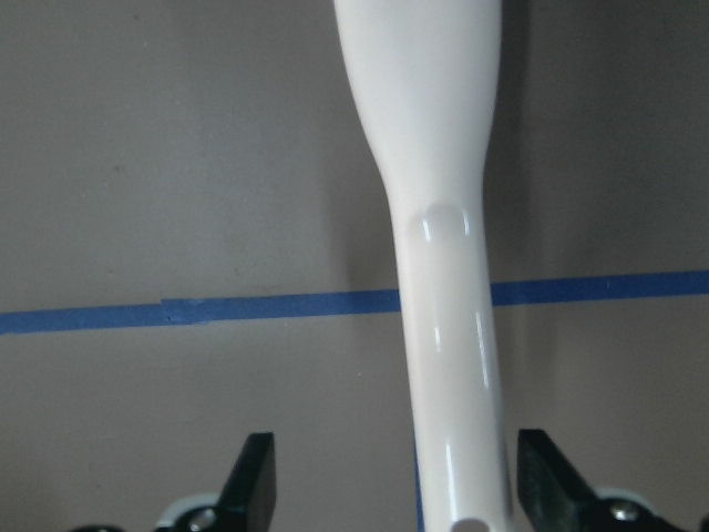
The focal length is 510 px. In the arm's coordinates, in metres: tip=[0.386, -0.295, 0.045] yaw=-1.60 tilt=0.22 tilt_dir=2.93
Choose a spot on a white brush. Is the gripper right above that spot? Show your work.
White brush: pixel (422, 58)
Spot straight below the gripper: (391, 367)
Gap right in the image ≈ 0.006 m
Gap up in the image ≈ 0.114 m
Image right, in the arm's axes = (cos(yaw), sin(yaw)) = (cos(-1.60), sin(-1.60)) = (-0.029, -1.000)
Image up, in the arm's axes = (-sin(yaw), cos(yaw)) = (1.000, -0.029)
Move = gap right · image right + gap up · image up = 0.006 · (-0.029, -1.000) + 0.114 · (1.000, -0.029) = (0.114, -0.009) m
Target = tip + move = (0.386, -0.295) + (0.114, -0.009) = (0.500, -0.304) m
Distance to move = √(0.114² + (-0.009)²) = 0.114 m
Lined up (within 0.02 m)? 0.114 ≥ 0.02, so no
